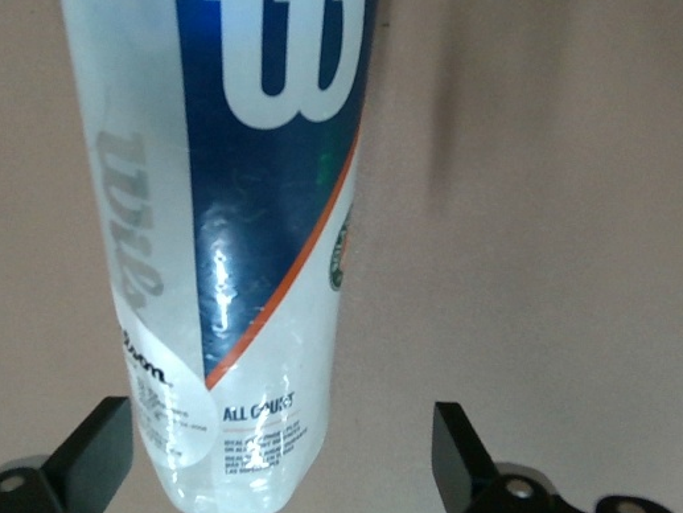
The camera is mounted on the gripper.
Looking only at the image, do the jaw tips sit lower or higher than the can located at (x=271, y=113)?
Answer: lower
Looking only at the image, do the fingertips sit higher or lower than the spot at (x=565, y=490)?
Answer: higher
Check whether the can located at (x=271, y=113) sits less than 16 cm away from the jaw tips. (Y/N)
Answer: Y
